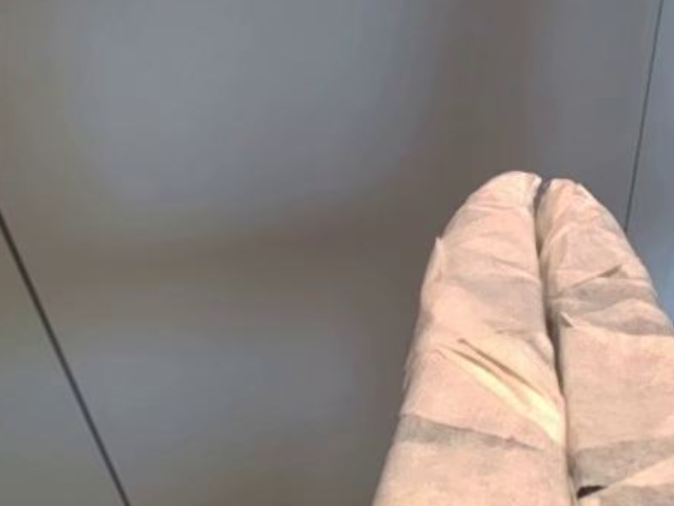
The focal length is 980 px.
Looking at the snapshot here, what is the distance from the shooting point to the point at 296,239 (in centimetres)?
75.2

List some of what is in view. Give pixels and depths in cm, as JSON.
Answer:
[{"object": "cabinet", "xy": [162, 90], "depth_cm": 63.7}]

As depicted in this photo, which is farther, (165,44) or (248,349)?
(248,349)

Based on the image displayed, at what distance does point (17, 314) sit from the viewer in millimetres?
743

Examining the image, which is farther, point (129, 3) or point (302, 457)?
point (302, 457)

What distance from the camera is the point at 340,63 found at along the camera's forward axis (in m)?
0.649

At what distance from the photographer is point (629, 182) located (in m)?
0.784

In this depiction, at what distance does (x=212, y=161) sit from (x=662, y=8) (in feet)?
1.087

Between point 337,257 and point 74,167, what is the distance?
0.692ft

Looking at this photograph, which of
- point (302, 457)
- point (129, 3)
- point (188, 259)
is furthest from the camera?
point (302, 457)

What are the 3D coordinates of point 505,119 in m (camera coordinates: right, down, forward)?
(0.123, -0.098, 0.711)

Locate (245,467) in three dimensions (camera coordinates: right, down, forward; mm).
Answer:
(-85, 203, 942)

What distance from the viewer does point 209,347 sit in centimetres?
81.5

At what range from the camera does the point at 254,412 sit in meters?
0.886

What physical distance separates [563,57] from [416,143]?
12.1 centimetres

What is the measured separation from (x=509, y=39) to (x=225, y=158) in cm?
21.0

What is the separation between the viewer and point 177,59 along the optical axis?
0.624 m

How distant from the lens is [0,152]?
0.646m
